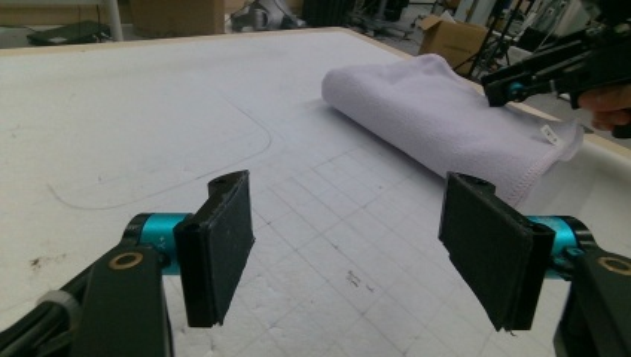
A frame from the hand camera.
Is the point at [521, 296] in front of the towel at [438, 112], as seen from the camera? yes
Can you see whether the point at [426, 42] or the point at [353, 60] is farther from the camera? the point at [426, 42]
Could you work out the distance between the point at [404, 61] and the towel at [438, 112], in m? approximately 0.112 metres
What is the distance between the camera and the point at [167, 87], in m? approximately 0.292 metres
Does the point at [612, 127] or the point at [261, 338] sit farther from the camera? the point at [612, 127]
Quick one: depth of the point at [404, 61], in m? approximately 0.348 metres
